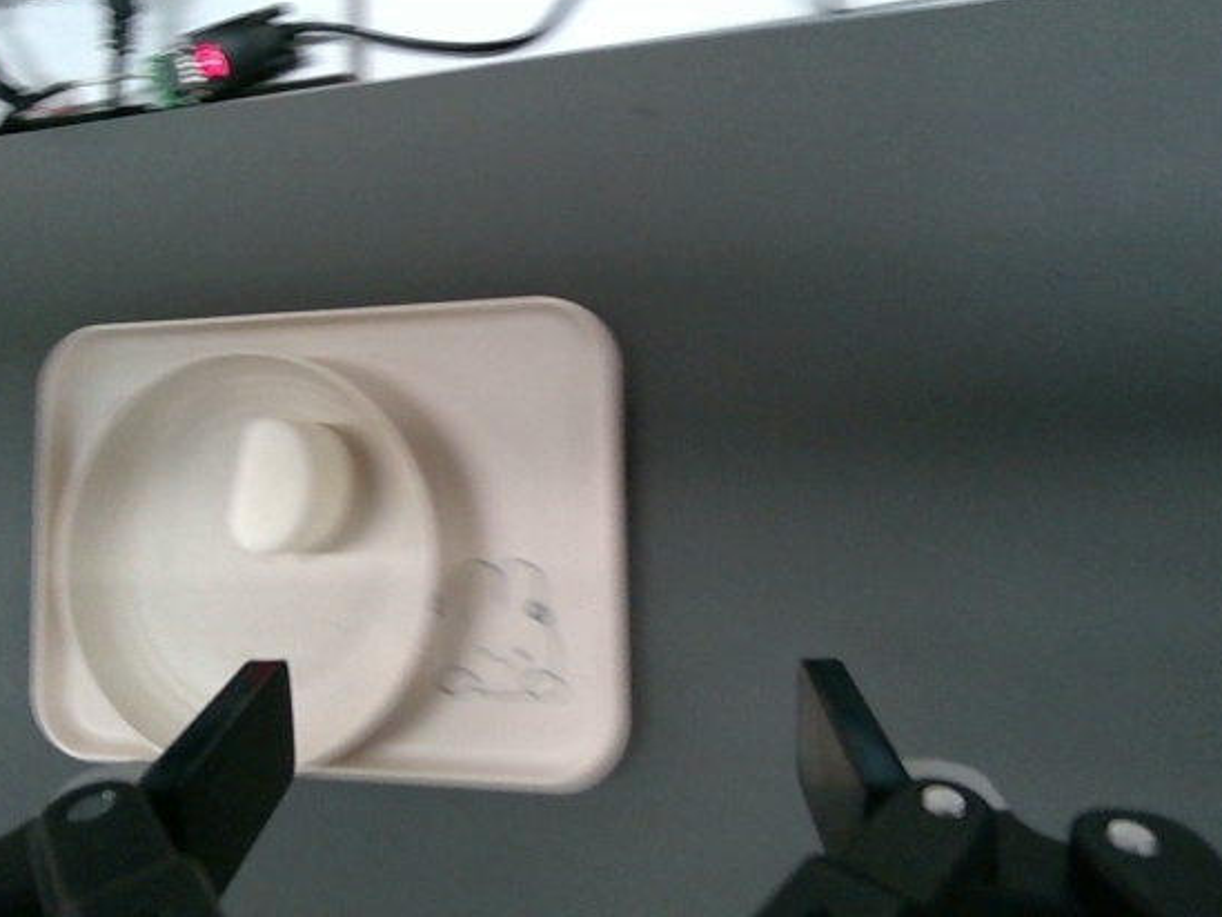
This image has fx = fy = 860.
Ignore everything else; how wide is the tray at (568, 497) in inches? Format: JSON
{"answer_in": 8.9}
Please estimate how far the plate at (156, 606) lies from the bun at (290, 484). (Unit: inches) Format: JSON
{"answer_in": 3.9}
